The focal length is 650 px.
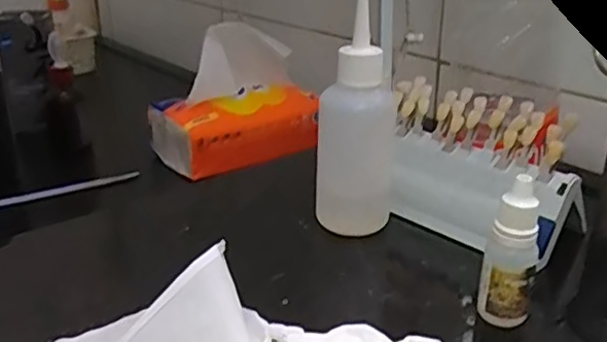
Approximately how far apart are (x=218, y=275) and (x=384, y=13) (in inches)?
12.59

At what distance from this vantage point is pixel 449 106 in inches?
16.79

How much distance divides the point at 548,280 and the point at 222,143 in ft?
1.181

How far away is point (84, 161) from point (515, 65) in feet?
1.945

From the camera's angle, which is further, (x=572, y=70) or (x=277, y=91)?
(x=277, y=91)

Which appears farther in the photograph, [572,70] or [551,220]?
[572,70]

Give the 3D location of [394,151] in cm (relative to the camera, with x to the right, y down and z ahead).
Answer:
(5.6, -1.2, 39.8)

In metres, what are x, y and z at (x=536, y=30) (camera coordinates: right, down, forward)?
(0.161, -0.097, 0.448)

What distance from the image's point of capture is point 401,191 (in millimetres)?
412

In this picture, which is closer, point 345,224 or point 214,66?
point 345,224

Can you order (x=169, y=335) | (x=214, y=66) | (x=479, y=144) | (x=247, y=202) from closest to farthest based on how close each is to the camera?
(x=169, y=335)
(x=479, y=144)
(x=247, y=202)
(x=214, y=66)

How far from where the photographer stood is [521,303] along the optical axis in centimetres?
31.5

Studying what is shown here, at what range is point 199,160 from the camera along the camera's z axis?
0.649 meters

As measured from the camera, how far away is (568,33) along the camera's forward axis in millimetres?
456

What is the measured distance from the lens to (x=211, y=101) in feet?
2.166

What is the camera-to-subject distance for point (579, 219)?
39.4 cm

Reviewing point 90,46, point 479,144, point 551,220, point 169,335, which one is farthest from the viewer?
point 90,46

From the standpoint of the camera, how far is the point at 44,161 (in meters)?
0.796

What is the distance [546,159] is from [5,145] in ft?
1.974

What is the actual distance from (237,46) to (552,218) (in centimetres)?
39.7

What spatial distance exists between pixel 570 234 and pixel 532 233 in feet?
0.329

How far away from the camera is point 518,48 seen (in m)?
0.451

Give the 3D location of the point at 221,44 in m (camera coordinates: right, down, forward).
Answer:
(-0.082, -0.127, 0.650)
